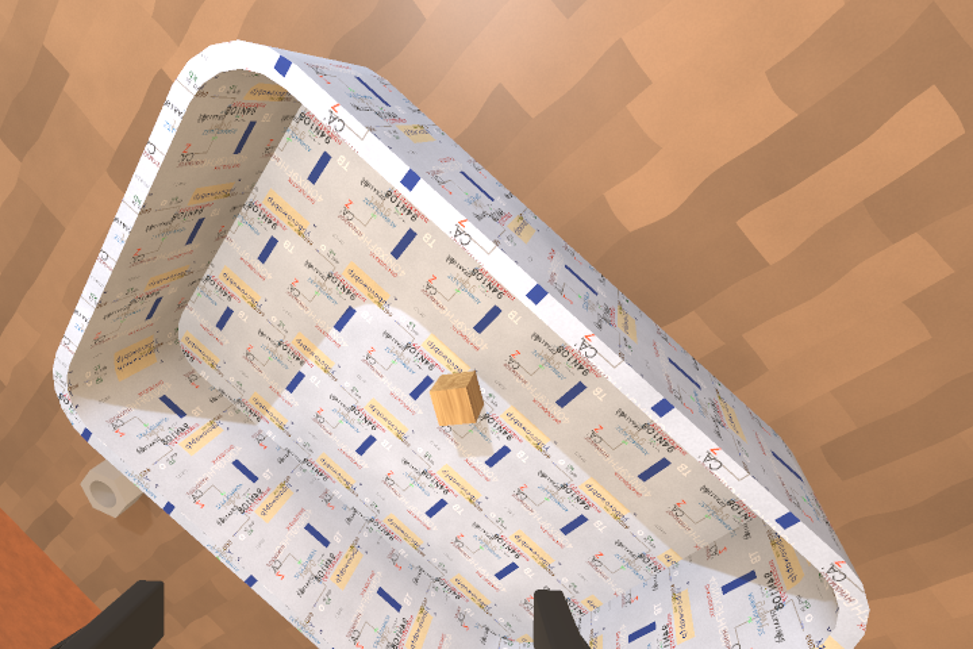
### What direction, left or right, puts the gripper in line with the nut located at [104, 494]?
[A] left
[B] right
[A] left

### What is the depth gap between the gripper fingertips and the bin located at [327, 354], along the approach direction only?
[A] 11.8cm
[B] 7.0cm
[A] 11.8cm

### I'm aiming for the bin located at [327, 354]: left or right from here?
[A] left
[B] right
[A] left

### Report the horizontal and vertical correction that brings the gripper in line with the cube located at [457, 398].
[A] right: 3.3cm / down: 4.9cm
[B] left: 3.3cm / down: 4.9cm
[C] right: 3.3cm / up: 4.9cm
[D] left: 3.3cm / up: 4.9cm
[C] right: 3.3cm / up: 4.9cm

### Tell me how far the end effector's fingertips are from point [876, 546].
[A] 2.2cm
[B] 4.8cm
[C] 22.3cm
[D] 10.3cm
[C] 22.3cm

### Point [34, 283] sideways from the fingers: how far?
[A] right: 22.0cm
[B] left: 22.0cm
[B] left: 22.0cm

### Would moving the gripper 11cm in its pointing direction leave it still before the cube located at [457, 398]?
[A] No
[B] Yes
[A] No

